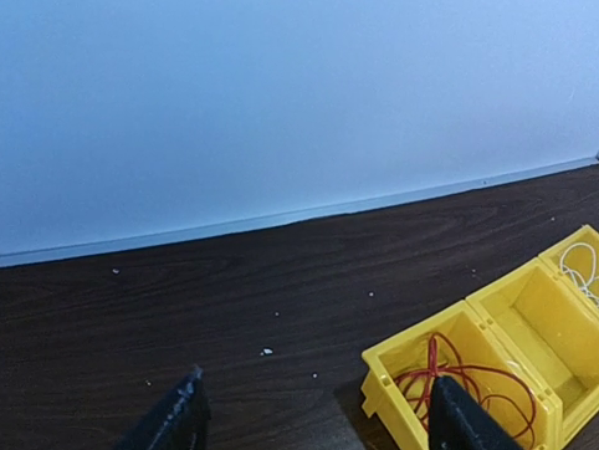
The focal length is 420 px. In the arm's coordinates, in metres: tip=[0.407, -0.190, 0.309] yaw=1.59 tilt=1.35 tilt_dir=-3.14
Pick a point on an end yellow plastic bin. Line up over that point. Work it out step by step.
End yellow plastic bin: pixel (400, 354)
Where the gripper would land: below the image
Offset right in the image ~ 0.089 m
Offset up in the image ~ 0.145 m
Image right, in the arm's axes = (cos(yaw), sin(yaw)) = (cos(1.59), sin(1.59)) = (-0.019, 1.000)
Image up, in the arm's axes = (-sin(yaw), cos(yaw)) = (-1.000, -0.019)
Move = offset right * image right + offset up * image up = 0.089 * (-0.019, 1.000) + 0.145 * (-1.000, -0.019) = (-0.147, 0.086) m
Target = tip + move = (0.407, -0.190) + (-0.147, 0.086) = (0.260, -0.104) m
Length of the move = sqrt((-0.147)**2 + 0.086**2) = 0.170 m
Already lined up (within 0.02 m)? 0.170 >= 0.02, so no
